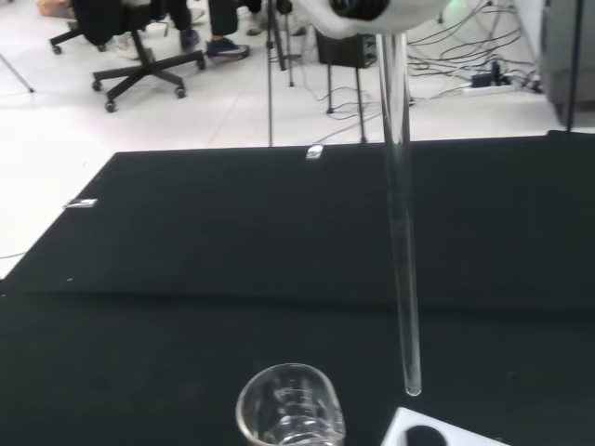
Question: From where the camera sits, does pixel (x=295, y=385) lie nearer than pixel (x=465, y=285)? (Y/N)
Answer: Y.

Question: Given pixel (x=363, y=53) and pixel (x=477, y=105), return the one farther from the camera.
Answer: Pixel (x=363, y=53).

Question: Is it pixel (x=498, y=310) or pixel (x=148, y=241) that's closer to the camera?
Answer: Pixel (x=498, y=310).

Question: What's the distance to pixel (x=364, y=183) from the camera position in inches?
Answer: 30.1 inches.

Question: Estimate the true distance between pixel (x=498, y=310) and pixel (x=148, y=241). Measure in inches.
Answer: 17.0 inches.

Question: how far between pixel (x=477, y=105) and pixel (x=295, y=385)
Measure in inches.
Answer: 88.2 inches.

